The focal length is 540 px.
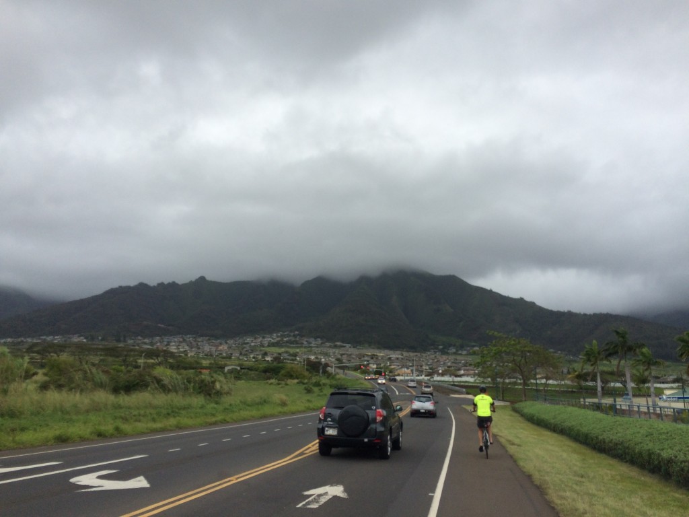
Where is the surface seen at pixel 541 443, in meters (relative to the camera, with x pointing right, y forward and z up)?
(7.48, 20.45, -7.05)

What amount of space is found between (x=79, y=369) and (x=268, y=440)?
1961 cm

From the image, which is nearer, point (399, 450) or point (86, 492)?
point (86, 492)

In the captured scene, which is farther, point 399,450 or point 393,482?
point 399,450

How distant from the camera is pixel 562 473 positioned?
13.2 meters

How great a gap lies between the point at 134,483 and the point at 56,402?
16.1 metres

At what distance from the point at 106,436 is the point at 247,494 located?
39.4 feet

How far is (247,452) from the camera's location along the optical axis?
50.9ft

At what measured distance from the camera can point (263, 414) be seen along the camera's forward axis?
110 feet

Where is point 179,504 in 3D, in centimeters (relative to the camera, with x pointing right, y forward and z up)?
(-257, 837, -383)

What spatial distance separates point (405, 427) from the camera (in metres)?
26.8

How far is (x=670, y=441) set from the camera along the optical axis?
43.6ft

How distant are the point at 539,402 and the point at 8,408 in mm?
39513

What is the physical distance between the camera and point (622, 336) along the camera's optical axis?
71.2 m

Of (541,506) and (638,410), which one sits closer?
(541,506)

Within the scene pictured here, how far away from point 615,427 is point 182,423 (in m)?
17.9

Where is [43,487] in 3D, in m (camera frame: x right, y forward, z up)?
(-5.31, 9.48, -4.04)

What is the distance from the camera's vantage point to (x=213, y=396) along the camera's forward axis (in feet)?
124

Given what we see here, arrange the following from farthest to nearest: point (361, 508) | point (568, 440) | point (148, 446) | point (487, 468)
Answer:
point (568, 440)
point (148, 446)
point (487, 468)
point (361, 508)

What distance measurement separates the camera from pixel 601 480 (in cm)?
1239

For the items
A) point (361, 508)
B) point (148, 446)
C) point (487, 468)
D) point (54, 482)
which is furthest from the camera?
point (148, 446)

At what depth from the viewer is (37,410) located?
2233 centimetres

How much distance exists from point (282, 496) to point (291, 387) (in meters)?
59.1
